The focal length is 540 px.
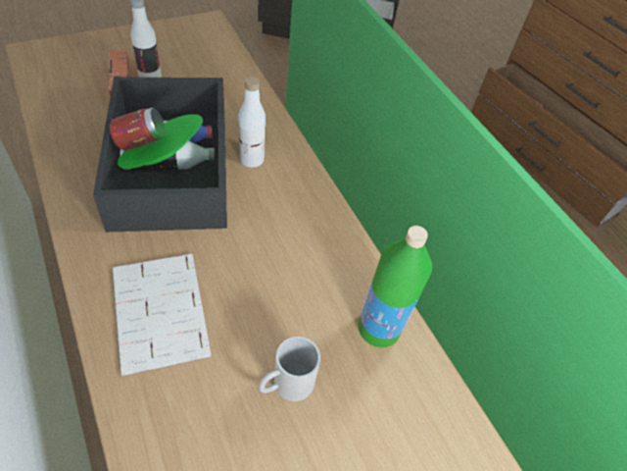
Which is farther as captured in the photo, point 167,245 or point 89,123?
point 89,123

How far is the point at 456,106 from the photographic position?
1213mm

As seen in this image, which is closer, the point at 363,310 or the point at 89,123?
the point at 363,310

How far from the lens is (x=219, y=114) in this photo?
4.084ft

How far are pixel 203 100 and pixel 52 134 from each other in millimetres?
377

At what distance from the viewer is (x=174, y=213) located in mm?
1135

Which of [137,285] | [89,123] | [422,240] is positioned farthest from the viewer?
[89,123]

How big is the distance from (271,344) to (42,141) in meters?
0.77

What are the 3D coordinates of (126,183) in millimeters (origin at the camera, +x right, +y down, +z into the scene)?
(-433, -122, 1245)

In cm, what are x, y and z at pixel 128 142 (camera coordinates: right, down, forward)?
(-40.1, -20.1, 116.4)

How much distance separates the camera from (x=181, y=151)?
123.7 centimetres

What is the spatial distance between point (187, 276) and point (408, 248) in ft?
1.59

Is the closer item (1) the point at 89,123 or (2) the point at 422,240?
(2) the point at 422,240

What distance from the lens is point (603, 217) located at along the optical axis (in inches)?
83.41

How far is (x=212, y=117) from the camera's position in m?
1.41

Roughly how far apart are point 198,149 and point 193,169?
0.186 ft

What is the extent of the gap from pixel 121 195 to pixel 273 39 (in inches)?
76.34

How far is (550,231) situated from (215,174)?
2.472 feet

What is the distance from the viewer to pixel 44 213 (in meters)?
1.96

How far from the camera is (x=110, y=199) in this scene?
1.08 meters

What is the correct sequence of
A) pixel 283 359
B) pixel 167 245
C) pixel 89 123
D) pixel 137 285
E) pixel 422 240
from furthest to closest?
pixel 89 123 > pixel 167 245 > pixel 137 285 > pixel 283 359 > pixel 422 240

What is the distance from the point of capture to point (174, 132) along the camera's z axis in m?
1.22

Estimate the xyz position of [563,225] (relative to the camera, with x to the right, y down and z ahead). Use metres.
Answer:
(0.480, -0.020, 1.028)
